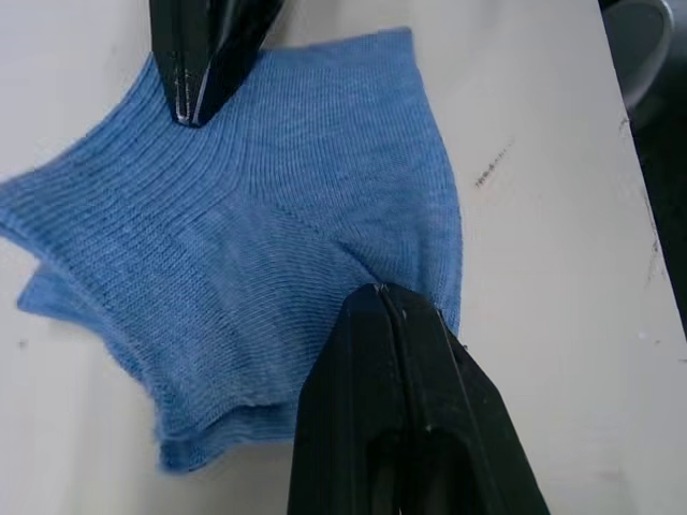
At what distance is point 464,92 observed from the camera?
0.408 ft

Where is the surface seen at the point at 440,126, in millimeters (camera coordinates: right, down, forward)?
(27, -37, 119)

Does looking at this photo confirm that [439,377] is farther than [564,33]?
No

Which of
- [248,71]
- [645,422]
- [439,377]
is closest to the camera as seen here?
[439,377]

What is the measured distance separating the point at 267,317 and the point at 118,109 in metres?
0.069

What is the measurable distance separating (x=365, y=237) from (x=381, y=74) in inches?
2.08

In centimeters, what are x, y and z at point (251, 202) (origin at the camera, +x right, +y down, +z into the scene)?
(-2.3, -1.4, 10.6)

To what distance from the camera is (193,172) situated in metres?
0.108

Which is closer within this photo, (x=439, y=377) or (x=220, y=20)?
(x=439, y=377)

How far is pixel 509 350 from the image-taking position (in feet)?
0.317

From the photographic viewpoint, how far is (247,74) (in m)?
0.119

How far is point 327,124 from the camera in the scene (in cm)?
11.5

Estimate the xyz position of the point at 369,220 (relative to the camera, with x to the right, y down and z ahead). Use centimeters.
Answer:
(0.6, -0.9, 10.4)

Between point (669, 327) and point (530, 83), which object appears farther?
point (530, 83)

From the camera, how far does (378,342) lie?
2.69 inches

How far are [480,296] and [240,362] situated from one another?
0.057 meters

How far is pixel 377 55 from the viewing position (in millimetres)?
125

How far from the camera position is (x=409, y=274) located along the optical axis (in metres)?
0.099

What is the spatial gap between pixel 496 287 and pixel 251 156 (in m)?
0.071

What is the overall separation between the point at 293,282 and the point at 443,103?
7.0 centimetres

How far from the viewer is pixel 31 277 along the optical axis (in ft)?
0.335

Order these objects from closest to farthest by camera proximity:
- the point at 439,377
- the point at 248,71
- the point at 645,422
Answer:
1. the point at 439,377
2. the point at 645,422
3. the point at 248,71

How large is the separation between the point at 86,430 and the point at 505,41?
0.524ft
